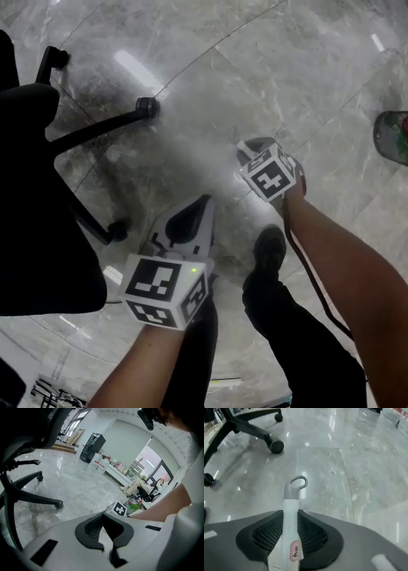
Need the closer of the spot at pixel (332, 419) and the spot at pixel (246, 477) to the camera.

the spot at pixel (246, 477)

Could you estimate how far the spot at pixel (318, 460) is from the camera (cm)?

27.1 cm

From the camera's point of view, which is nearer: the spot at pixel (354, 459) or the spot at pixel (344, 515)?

the spot at pixel (344, 515)

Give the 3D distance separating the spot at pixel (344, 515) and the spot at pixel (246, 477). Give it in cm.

35.7 cm

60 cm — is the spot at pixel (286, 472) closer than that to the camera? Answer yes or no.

yes

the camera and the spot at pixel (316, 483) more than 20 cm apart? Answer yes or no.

yes

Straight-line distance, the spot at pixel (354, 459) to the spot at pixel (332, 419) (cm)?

39.4 cm

